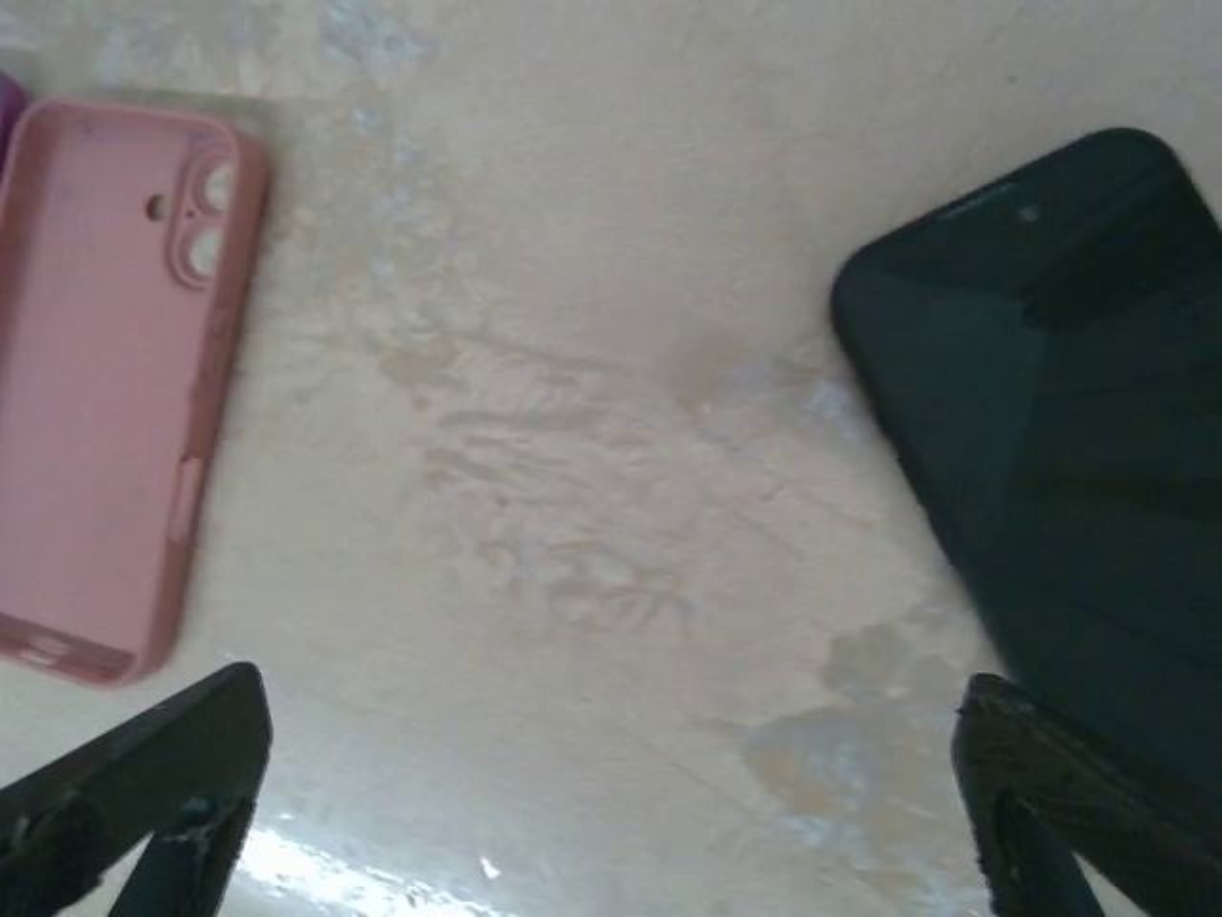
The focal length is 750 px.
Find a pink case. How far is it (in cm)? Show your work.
Position in the image: (117, 333)
Edges: (58, 671), (144, 109)
Apparent span = sqrt((144 - 58)^2 + (671 - 109)^2) = 569 px
Actual span ≈ 15.6 cm
Distance from the camera = focal length * actual span / apparent span = 750 * 15.6 / 569 = 20.6 cm
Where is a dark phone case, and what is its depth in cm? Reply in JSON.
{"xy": [1138, 692], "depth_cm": 14.9}
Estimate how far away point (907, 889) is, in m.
0.164
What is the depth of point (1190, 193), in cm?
15.1
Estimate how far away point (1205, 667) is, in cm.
14.7
